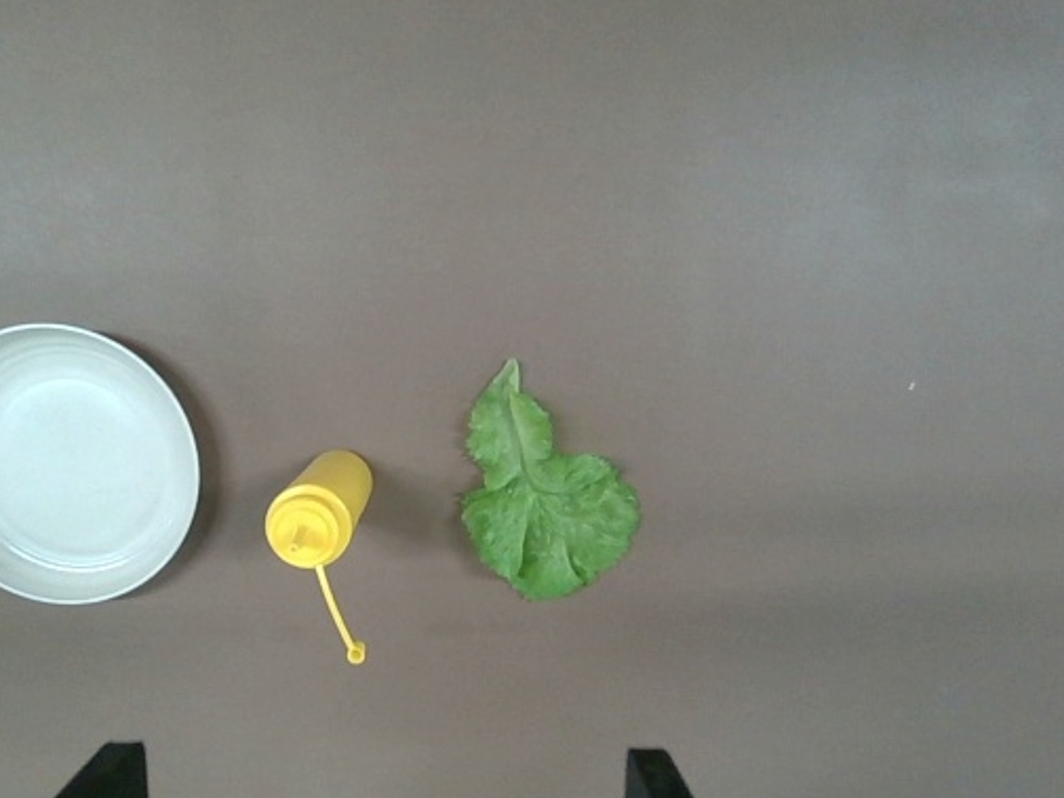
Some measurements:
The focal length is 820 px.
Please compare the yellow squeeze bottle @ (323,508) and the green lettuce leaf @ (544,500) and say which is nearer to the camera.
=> yellow squeeze bottle
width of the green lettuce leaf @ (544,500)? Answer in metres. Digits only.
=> 0.094
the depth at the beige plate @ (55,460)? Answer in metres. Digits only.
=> 0.581
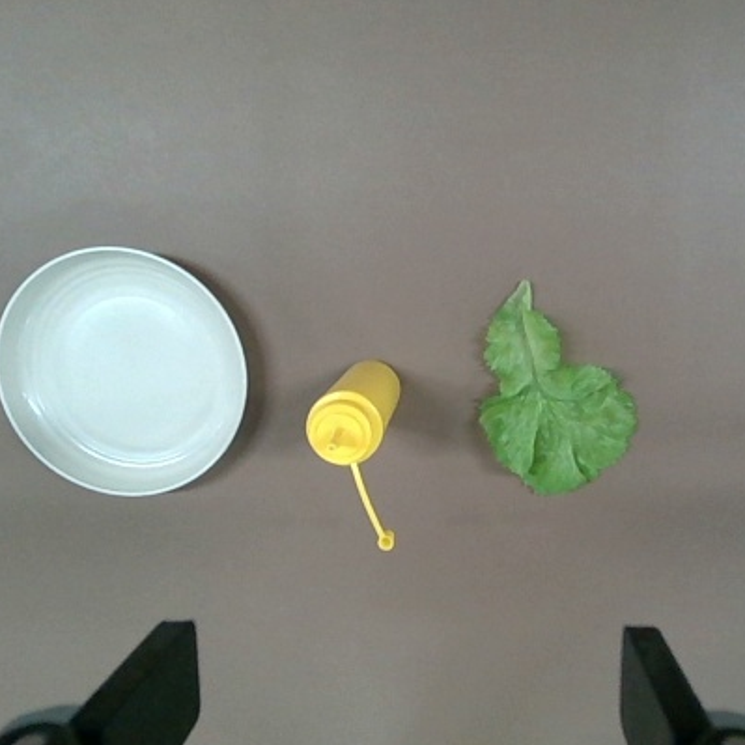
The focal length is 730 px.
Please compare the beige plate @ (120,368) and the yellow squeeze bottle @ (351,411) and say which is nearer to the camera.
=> yellow squeeze bottle
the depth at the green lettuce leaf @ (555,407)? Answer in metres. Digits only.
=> 0.572
